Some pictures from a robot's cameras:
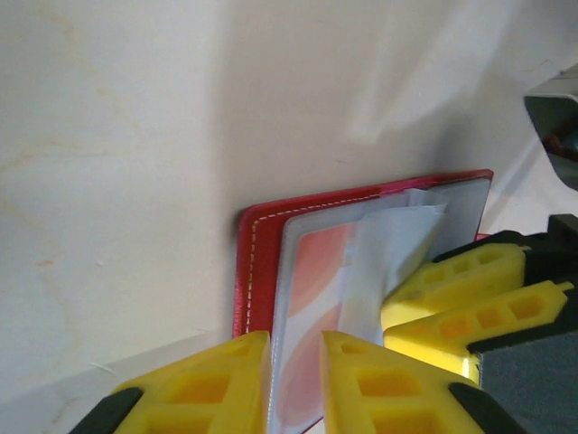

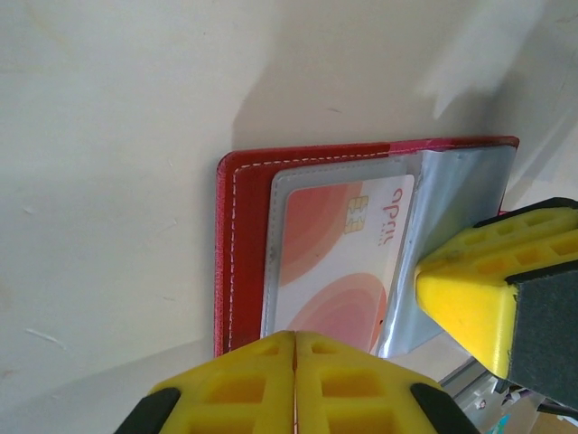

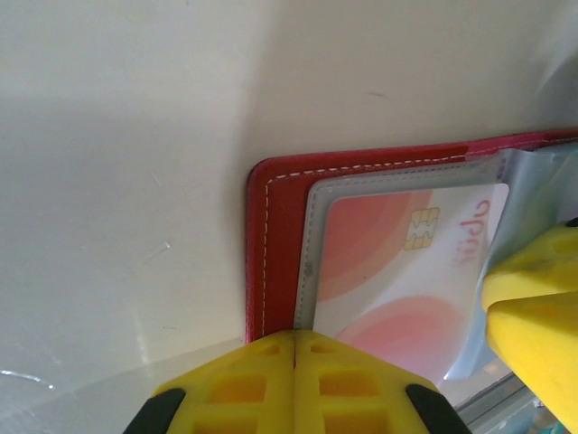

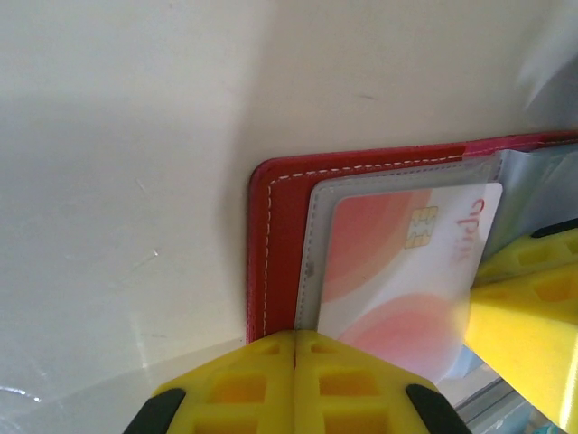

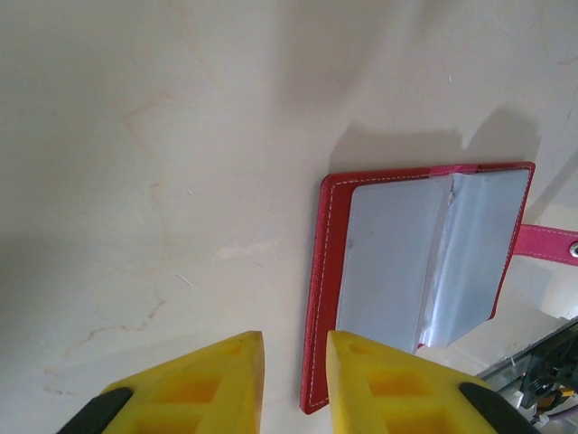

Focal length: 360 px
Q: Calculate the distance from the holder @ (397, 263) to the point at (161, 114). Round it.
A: approx. 11 centimetres
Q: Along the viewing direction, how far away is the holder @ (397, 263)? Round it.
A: approx. 15 centimetres
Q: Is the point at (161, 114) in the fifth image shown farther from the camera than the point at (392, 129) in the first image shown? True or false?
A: false
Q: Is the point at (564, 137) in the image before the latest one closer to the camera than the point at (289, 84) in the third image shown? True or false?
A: false
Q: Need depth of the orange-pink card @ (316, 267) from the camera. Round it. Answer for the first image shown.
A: approx. 11 centimetres
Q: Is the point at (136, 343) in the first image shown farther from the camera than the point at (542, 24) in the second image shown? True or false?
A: false
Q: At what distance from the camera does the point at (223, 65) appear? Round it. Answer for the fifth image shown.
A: approx. 9 centimetres
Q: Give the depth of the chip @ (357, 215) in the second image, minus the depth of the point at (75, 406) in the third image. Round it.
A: 4 centimetres
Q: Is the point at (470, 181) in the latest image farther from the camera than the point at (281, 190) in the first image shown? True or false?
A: true
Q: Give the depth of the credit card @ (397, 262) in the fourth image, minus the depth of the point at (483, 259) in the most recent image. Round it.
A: -10 centimetres
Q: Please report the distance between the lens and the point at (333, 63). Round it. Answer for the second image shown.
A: approx. 9 centimetres
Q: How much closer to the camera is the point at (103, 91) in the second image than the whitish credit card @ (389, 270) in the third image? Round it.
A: 3 centimetres
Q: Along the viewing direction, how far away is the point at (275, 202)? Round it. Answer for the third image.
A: approx. 7 centimetres
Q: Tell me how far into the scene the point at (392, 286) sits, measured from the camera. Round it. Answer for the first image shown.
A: approx. 15 centimetres
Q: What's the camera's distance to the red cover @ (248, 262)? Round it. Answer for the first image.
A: approx. 9 centimetres
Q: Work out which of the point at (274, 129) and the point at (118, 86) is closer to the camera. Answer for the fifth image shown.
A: the point at (118, 86)
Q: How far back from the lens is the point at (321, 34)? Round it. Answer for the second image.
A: approx. 9 centimetres
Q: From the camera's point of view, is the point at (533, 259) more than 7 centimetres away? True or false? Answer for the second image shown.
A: true
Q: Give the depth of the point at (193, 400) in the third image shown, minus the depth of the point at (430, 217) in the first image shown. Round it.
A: -9 centimetres
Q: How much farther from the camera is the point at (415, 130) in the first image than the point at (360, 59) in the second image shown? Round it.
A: 4 centimetres
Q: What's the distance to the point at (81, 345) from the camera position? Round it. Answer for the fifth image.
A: approx. 10 centimetres
